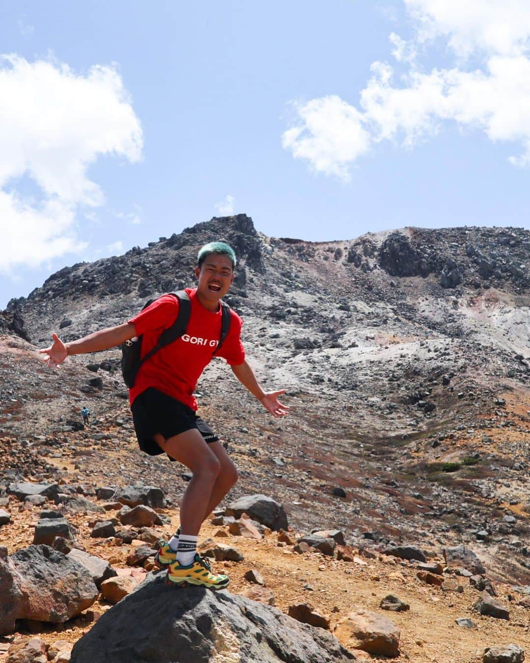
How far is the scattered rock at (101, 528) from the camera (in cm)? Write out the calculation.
Opposite edges: (91, 531), (115, 531)
Actual size ≈ 32.9 cm
Size in pixels = 115 - 91 = 24 px
Focal length ≈ 620 px
Distance = focal length * actual size / size in pixels = 620 * 32.9 / 24 = 849.9 cm
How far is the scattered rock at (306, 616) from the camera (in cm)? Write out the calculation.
Opposite edges: (288, 607), (329, 621)
Actual size ≈ 41.0 cm
Size in pixels = sqrt((329 - 288)^2 + (621 - 607)^2) = 43 px
Distance = focal length * actual size / size in pixels = 620 * 41.0 / 43 = 591.2 cm
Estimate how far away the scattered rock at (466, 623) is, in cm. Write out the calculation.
Opposite edges: (455, 621), (474, 624)
Actual size ≈ 23.3 cm
Size in pixels = sqrt((474 - 455)^2 + (624 - 621)^2) = 19 px
Distance = focal length * actual size / size in pixels = 620 * 23.3 / 19 = 760.3 cm
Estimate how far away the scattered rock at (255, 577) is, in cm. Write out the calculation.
Opposite edges: (244, 575), (264, 581)
Actual size ≈ 23.4 cm
Size in pixels = sqrt((264 - 244)^2 + (581 - 575)^2) = 21 px
Distance = focal length * actual size / size in pixels = 620 * 23.4 / 21 = 690.9 cm
